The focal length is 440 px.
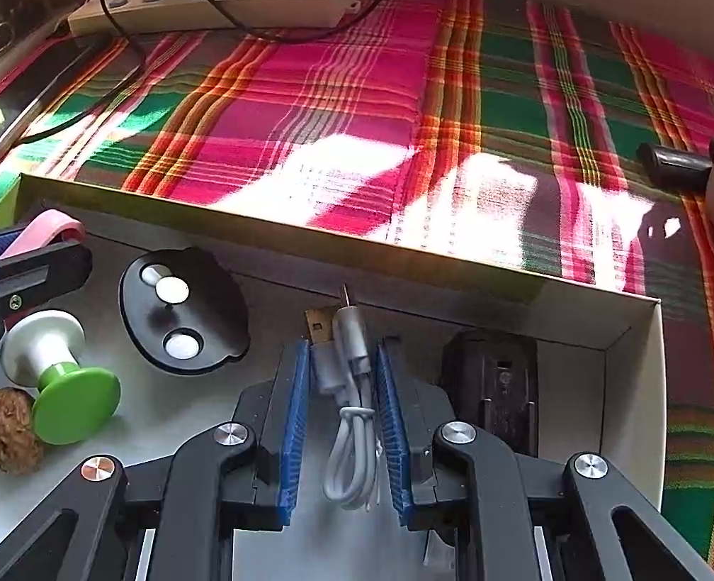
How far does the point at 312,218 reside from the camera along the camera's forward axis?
168 mm

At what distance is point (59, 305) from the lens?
14.8cm

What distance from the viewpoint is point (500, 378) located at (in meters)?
0.111

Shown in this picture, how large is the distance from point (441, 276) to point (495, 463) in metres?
0.061

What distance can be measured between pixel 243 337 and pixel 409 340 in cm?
5.2

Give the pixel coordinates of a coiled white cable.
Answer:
(350, 439)

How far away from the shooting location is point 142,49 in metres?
0.260

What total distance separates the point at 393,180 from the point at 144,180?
0.378 ft

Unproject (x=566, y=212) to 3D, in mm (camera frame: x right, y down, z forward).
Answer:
(89, -31, 168)

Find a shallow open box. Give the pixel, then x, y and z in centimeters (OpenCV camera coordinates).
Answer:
[635,330], at (8.5, 1.5, 11.4)

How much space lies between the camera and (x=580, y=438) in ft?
0.393

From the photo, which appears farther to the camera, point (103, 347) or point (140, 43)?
point (140, 43)

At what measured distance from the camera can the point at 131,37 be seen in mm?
269

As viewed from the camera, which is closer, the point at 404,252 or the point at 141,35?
the point at 404,252

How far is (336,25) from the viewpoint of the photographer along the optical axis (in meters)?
0.256

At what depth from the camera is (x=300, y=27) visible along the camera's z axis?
254mm

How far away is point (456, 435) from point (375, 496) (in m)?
0.049

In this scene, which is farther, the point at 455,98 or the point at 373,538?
the point at 455,98

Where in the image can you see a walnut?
(6, 432)

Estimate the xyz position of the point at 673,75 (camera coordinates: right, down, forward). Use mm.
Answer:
(245, -152, 235)
